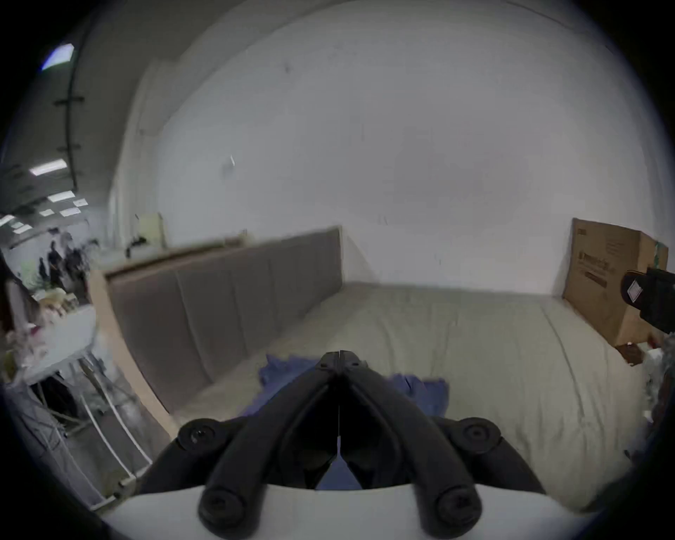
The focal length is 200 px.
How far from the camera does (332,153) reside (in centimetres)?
112.1

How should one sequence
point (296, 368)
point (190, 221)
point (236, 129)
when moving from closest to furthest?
point (296, 368) → point (236, 129) → point (190, 221)

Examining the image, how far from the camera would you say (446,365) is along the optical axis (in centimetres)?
47.4

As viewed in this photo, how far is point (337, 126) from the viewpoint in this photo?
1049 mm

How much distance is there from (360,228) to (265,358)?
0.897m

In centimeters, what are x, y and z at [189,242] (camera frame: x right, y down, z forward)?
(-193.0, -37.3, 213.0)

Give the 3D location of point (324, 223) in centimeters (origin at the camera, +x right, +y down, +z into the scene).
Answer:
(-8.9, -31.1, 128.0)

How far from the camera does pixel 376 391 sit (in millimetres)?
71

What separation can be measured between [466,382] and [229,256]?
71.4 cm

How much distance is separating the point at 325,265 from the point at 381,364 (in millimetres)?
608

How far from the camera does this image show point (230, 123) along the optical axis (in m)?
1.369

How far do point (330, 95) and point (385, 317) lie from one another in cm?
139.6

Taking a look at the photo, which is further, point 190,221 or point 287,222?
point 190,221

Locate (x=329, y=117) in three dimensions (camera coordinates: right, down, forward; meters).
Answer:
(-0.051, -0.991, 1.049)

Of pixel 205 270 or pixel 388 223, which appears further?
pixel 388 223

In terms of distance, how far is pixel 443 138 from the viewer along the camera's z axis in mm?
834

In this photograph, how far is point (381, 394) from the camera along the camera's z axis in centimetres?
6.8

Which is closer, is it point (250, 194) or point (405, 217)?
point (405, 217)

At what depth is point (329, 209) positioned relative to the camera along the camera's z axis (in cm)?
123.7

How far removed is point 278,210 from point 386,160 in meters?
0.837

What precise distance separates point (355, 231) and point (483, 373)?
3.297 ft

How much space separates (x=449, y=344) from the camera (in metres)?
0.559

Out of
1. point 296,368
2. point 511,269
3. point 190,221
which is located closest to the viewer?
point 296,368
